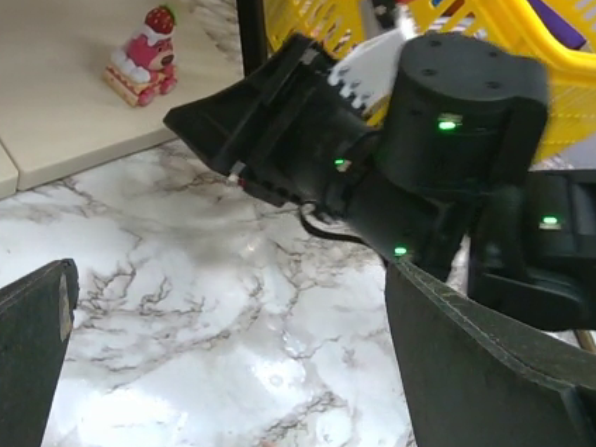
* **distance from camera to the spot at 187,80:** 18.4 in.
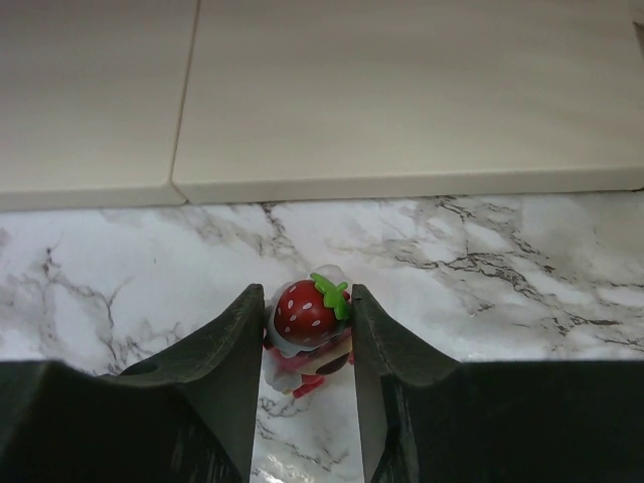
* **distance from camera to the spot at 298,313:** 5.1 in.
